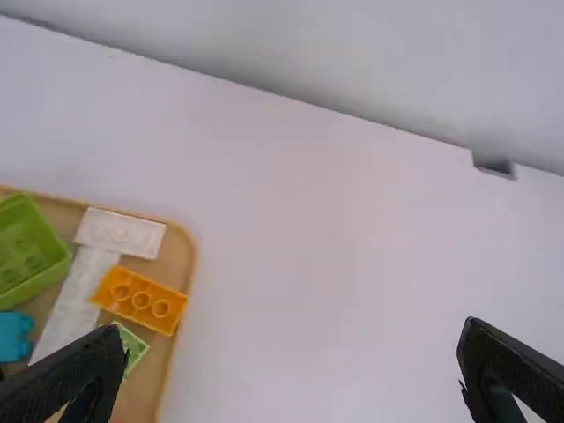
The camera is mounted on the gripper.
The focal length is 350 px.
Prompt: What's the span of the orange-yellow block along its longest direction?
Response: close to 6.4 centimetres

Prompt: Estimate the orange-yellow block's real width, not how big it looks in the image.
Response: Roughly 3.1 centimetres.

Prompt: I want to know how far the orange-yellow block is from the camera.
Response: 26.2 centimetres from the camera.

